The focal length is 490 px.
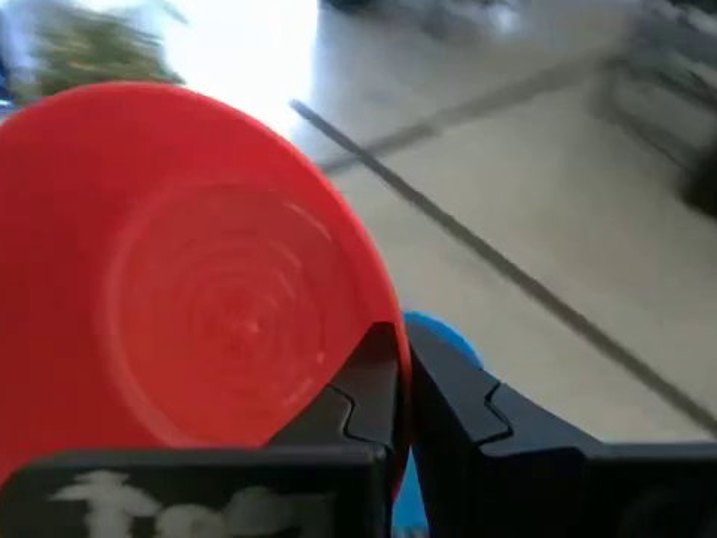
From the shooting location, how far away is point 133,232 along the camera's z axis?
0.14 m

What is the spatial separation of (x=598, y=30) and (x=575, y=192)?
2.26 meters

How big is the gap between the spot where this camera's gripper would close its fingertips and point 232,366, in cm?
6.4

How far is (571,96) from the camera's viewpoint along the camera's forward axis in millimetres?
2897

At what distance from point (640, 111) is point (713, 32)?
20.86 inches

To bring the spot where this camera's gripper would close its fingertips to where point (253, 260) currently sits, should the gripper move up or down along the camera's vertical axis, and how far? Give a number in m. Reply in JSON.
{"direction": "up", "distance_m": 0.021}

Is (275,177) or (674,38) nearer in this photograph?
(275,177)

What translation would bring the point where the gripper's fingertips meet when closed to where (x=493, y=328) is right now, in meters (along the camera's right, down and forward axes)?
(0.446, 0.181, 1.537)

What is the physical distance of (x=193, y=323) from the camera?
14.7 centimetres

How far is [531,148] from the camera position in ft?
8.03

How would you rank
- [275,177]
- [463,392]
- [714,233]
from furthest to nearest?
[714,233], [275,177], [463,392]

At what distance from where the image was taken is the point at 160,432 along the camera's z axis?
146 millimetres

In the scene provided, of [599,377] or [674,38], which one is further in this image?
[674,38]

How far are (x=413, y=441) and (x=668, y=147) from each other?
10.165 feet

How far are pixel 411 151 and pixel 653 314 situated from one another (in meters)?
1.23

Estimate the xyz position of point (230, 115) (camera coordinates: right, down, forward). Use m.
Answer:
(-0.027, -0.032, 0.103)

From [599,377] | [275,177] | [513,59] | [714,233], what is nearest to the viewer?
[275,177]

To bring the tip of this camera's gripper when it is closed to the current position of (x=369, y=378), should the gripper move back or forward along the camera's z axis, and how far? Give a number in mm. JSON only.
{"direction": "back", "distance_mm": 32}

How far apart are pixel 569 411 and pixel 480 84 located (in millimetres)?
2078

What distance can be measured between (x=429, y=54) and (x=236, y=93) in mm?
1309

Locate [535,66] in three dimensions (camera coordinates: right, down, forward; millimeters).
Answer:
(1151, -1315, 3140)

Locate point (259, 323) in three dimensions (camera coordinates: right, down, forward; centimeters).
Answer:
(-3.0, 1.6, 14.5)

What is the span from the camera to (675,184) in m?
2.37

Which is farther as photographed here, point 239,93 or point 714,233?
point 239,93

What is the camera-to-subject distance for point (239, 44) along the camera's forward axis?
2922mm

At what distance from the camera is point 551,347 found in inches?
63.56

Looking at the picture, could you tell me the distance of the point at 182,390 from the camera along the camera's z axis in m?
0.15
